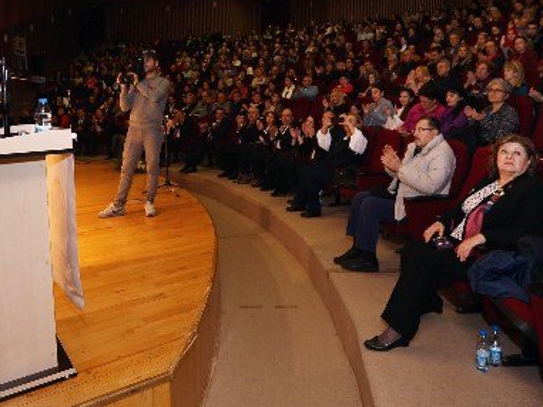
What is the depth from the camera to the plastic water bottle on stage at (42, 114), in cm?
193.1
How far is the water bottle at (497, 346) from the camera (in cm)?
192.7
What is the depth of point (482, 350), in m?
1.91
